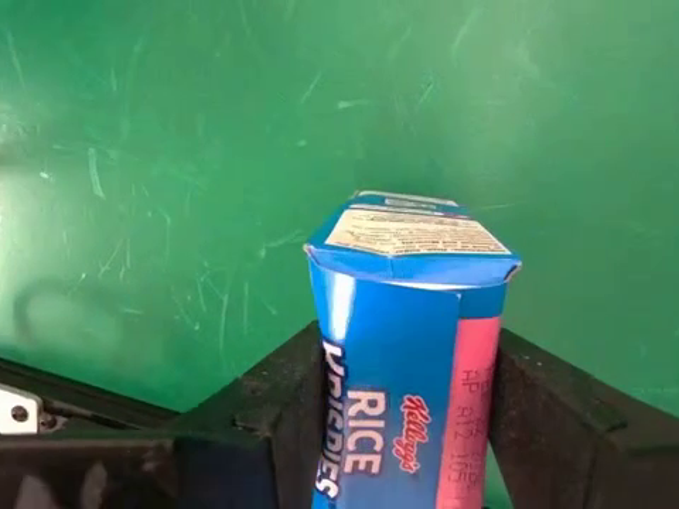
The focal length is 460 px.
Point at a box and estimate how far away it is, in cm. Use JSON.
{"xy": [410, 269], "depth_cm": 8.4}
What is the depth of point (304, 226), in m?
0.213
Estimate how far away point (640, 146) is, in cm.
18.6
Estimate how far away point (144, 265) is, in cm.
22.7
